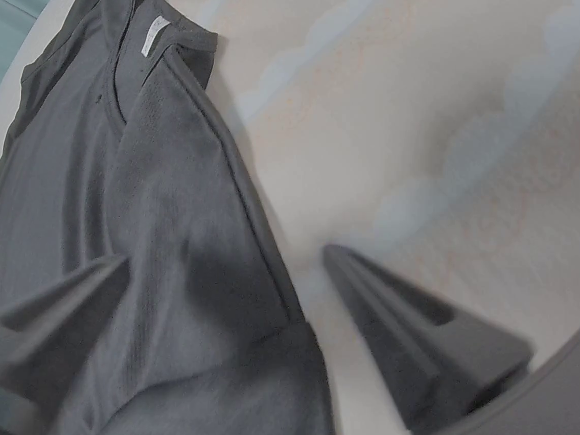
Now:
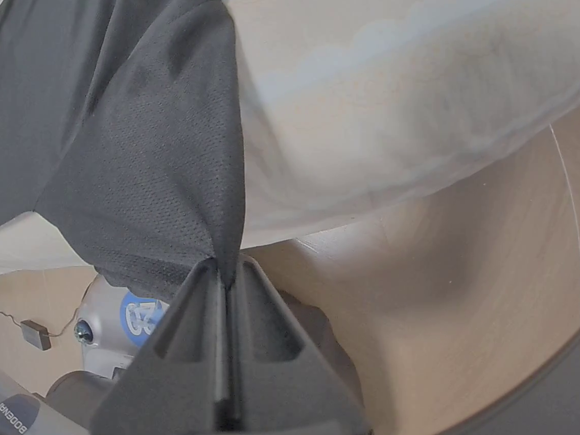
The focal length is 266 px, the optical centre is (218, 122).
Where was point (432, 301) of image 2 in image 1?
out of view
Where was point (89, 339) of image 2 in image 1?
out of view
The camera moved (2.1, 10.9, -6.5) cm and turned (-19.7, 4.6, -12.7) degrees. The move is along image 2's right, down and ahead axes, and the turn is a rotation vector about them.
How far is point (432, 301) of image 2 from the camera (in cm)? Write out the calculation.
Match in image 1: out of view, so can't triangulate
Depth by eye ≈ 34.5 cm
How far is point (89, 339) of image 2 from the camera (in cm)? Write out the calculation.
Match in image 1: out of view, so can't triangulate
Depth by eye ≈ 35.5 cm
